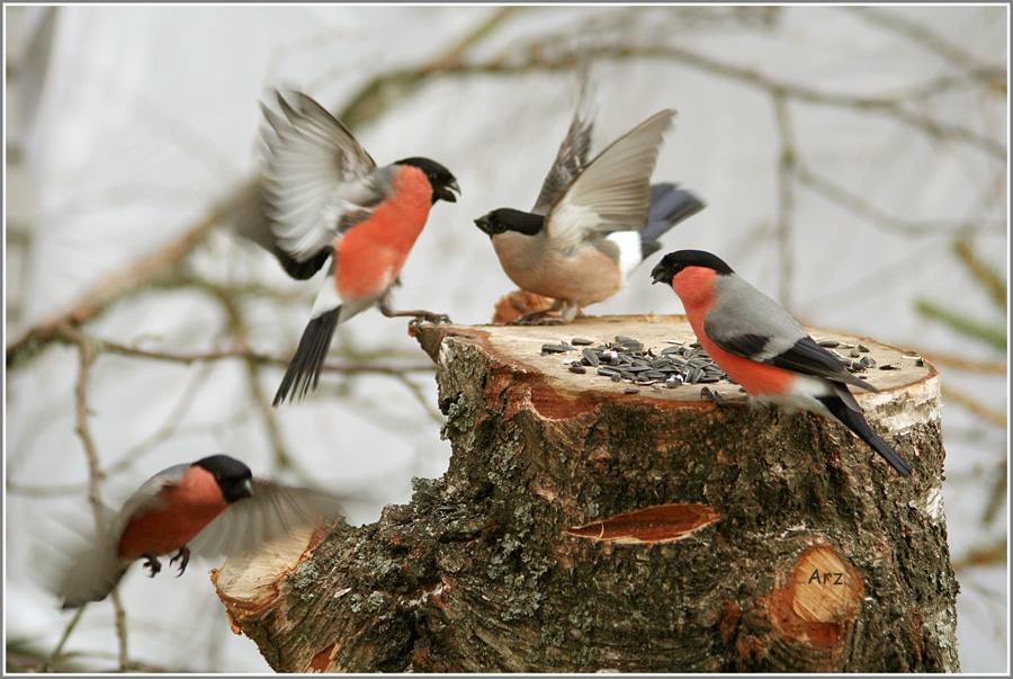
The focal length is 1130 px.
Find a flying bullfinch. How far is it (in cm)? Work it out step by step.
Position in the image: (340, 221)
Opposite edges: (315, 385), (331, 115)
Size in pixels = √((331 - 315)² + (385 - 115)²) = 270 px
Real size ≈ 12.7 cm
Distance = focal length × real size / size in pixels = 1130 × 12.7 / 270 = 53.2 cm
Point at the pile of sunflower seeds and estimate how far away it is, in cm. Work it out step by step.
Position in the image: (677, 362)
Opposite edges: (541, 351), (920, 362)
Size in pixels = √((920 - 541)² + (362 - 351)²) = 379 px
Real size ≈ 17.8 cm
Distance = focal length × real size / size in pixels = 1130 × 17.8 / 379 = 53.1 cm
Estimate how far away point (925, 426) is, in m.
0.502
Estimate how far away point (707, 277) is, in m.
0.502
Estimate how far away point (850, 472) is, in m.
0.478
